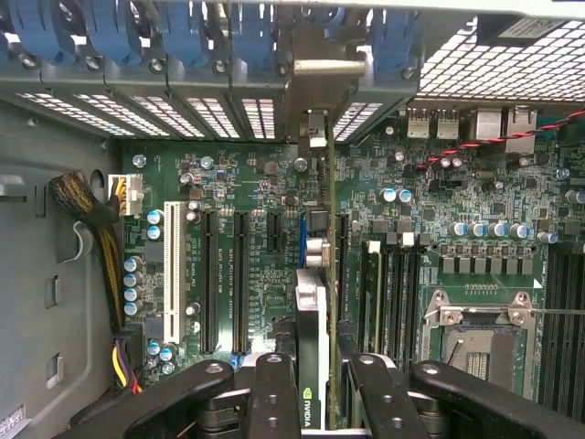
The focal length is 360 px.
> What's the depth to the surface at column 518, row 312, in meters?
0.23 meters or so.
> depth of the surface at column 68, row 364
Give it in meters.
It's roughly 0.18 meters from the lens.
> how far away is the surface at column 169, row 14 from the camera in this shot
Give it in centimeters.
10 centimeters.
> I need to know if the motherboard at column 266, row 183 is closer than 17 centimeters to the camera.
no
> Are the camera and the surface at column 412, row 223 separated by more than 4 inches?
yes
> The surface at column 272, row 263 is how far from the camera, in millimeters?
228 millimeters from the camera.
